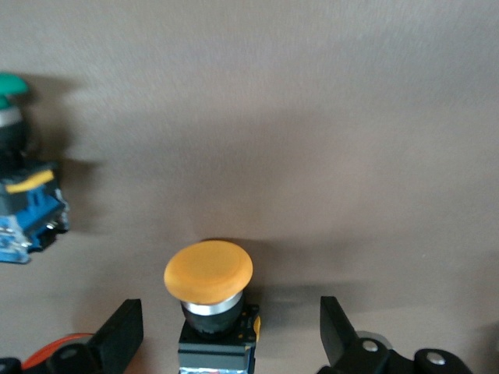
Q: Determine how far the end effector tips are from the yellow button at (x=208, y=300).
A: 45 mm
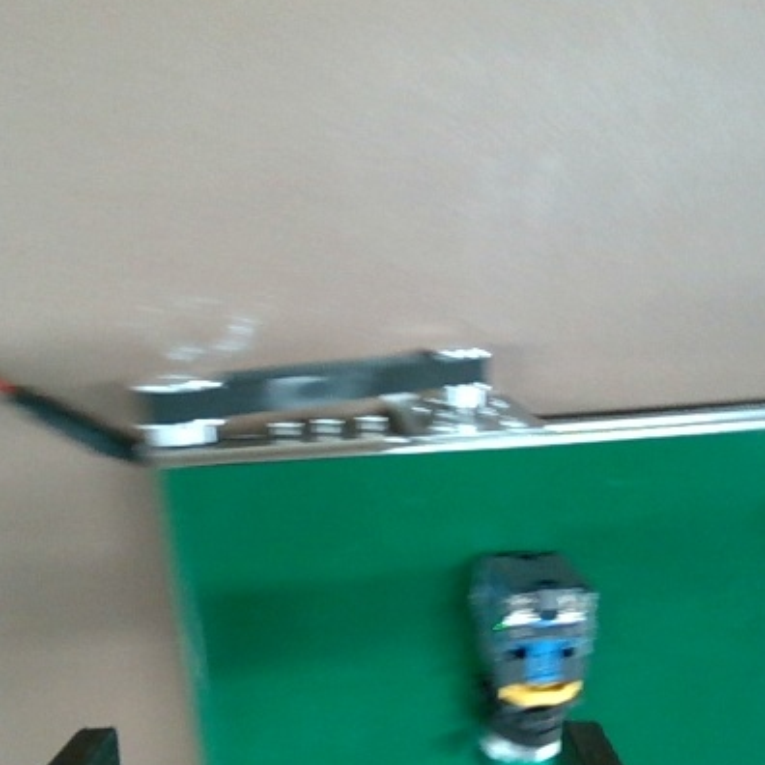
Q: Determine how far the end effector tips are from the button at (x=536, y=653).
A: 110 mm
